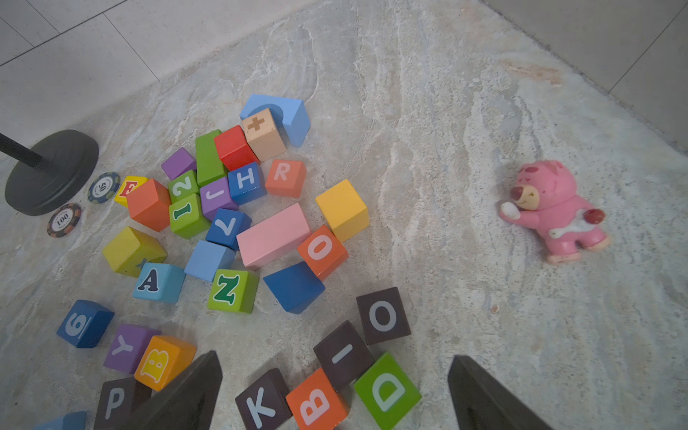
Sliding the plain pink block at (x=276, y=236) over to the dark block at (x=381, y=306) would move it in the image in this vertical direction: down.
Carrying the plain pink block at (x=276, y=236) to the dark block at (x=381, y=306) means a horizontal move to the right in the frame.
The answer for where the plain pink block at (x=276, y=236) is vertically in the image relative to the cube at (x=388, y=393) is up.
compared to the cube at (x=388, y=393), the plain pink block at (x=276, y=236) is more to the left in this shot.
